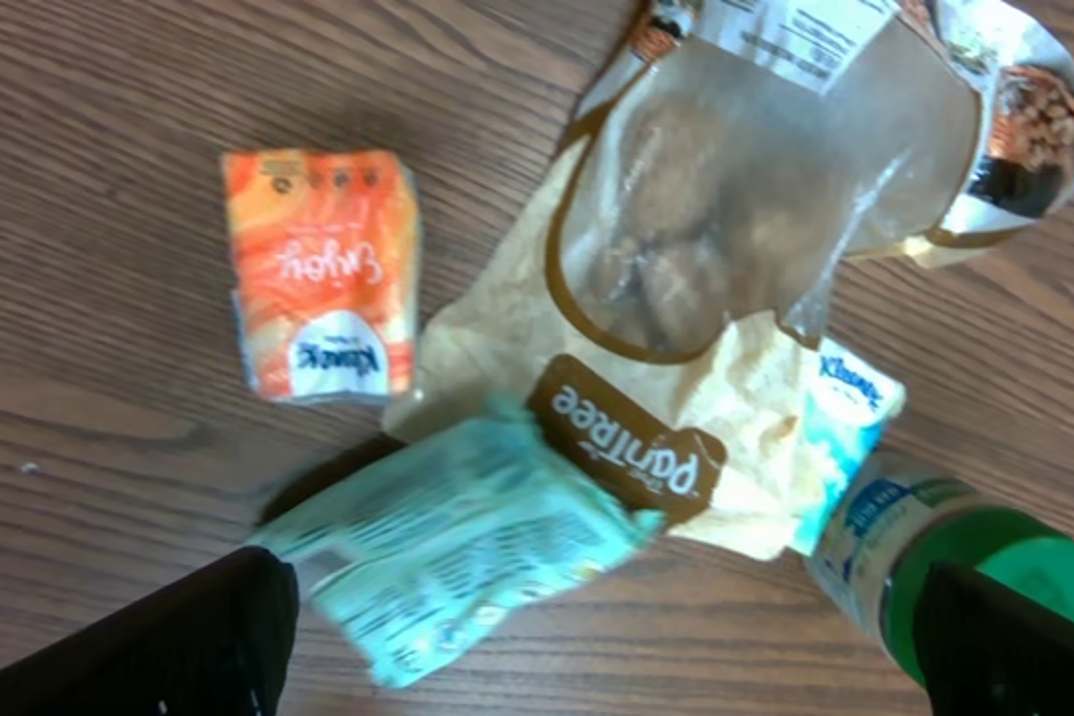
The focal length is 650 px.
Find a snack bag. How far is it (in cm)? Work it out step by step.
Location: (323, 207)
Endpoints: (320, 154), (327, 399)
Size in pixels = sqrt((327 - 320)^2 + (399 - 154)^2) = 245 px
True size ≈ 7.4 cm
Depth = focal length * true size / size in pixels = 650 * 7.4 / 245 = 19.6 cm
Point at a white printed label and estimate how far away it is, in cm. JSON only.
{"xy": [800, 38], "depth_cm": 17.4}
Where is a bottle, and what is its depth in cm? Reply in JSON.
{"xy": [915, 520], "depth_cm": 21.4}
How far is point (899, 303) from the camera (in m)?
0.259
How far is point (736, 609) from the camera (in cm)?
27.3
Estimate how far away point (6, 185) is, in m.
0.196
